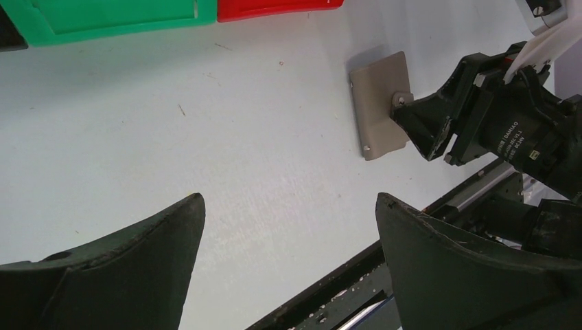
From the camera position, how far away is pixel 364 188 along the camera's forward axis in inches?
14.35

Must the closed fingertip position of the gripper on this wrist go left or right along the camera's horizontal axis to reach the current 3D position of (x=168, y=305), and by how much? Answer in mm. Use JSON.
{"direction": "left", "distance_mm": 43}

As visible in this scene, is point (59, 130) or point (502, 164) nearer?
point (59, 130)

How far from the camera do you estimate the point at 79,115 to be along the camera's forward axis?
0.22m

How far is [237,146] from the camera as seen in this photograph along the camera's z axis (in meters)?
0.28

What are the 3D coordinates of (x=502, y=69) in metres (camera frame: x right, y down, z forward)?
(0.162, -0.075, 0.225)

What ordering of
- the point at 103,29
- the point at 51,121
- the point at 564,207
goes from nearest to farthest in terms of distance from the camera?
the point at 103,29
the point at 51,121
the point at 564,207

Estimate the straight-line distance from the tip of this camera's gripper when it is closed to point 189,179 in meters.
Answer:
0.15

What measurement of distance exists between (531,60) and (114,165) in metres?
0.34

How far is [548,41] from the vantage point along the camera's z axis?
209mm

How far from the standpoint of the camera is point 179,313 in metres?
0.12

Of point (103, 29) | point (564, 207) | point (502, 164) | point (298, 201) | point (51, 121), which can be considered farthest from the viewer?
point (502, 164)

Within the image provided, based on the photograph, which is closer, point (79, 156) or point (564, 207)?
point (79, 156)

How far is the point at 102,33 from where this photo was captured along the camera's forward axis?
19.6 cm

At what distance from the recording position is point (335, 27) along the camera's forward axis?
1.019 feet

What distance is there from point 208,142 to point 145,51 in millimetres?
89

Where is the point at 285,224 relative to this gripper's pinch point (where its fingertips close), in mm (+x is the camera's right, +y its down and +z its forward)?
(-6, 46, 172)

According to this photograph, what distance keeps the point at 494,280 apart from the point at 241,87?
25.2 cm

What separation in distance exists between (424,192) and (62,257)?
16.62 inches

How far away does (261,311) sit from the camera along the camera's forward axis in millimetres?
325

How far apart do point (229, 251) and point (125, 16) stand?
216 mm

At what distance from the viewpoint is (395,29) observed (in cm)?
34.8

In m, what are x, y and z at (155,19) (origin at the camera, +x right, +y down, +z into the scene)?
(-0.097, -0.103, 0.206)

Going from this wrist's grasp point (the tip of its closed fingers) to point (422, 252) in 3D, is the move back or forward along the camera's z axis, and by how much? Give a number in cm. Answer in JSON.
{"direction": "back", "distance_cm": 5.3}

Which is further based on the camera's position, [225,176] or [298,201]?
[298,201]

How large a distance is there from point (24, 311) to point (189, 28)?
24.4cm

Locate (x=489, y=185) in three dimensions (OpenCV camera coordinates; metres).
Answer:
(0.323, 0.031, 0.479)
